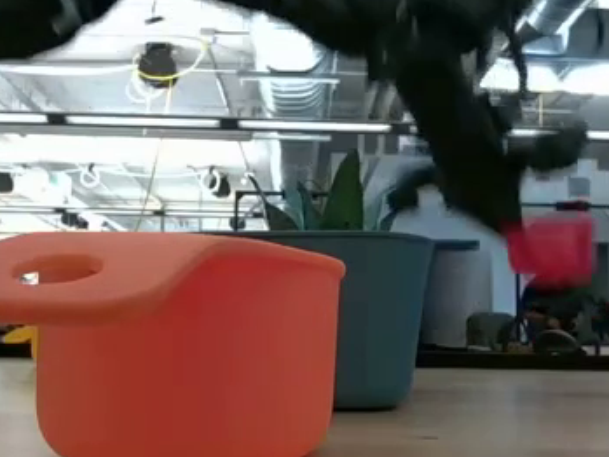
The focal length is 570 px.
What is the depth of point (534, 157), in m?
0.443
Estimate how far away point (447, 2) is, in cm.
45.4
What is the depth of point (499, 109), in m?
0.488
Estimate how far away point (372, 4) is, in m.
0.428
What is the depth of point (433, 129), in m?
0.471
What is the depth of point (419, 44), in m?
0.437
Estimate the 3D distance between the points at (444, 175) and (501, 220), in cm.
7.7
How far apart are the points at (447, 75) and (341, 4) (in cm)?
9.8
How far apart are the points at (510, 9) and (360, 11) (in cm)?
13.0
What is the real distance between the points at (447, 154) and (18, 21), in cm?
34.2
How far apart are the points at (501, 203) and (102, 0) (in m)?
0.374
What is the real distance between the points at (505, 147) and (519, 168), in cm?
2.1
